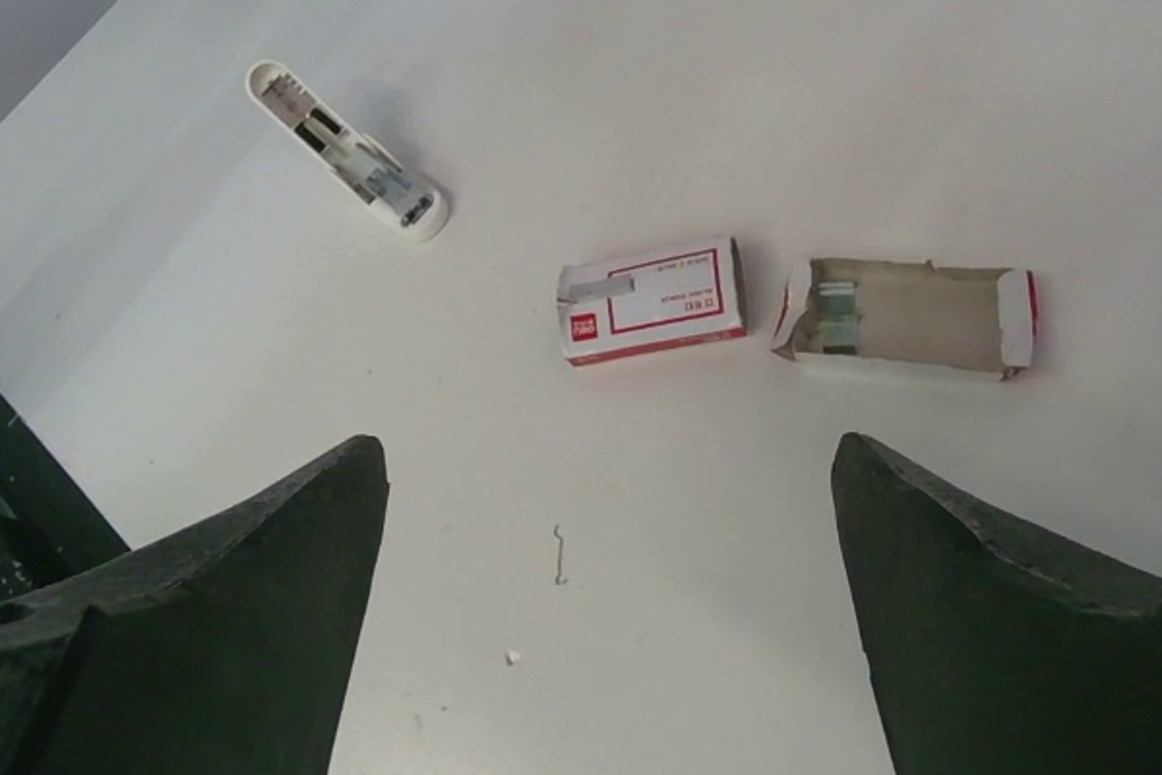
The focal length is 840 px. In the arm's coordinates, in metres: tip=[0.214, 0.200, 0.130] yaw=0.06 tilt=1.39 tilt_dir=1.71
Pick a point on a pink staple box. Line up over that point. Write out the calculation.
Pink staple box: at (655, 301)
Going straight down, the gripper lands at: (767, 594)
Gap right in the picture ≈ -0.029 m
Gap up in the picture ≈ 0.104 m
Picture right, in the arm's axes = (cos(yaw), sin(yaw)) = (cos(0.06), sin(0.06)) = (0.998, 0.060)
Picture up, in the arm's axes = (-sin(yaw), cos(yaw)) = (-0.060, 0.998)
Move = gap right × picture right + gap up × picture up = -0.029 × (0.998, 0.060) + 0.104 × (-0.060, 0.998) = (-0.035, 0.102) m
Target = tip + move = (0.214, 0.200) + (-0.035, 0.102) = (0.179, 0.302) m
Distance to move = √((-0.035)² + 0.102²) = 0.108 m
Lined up to begin with (within 0.02 m)? 0.108 ≥ 0.02, so no
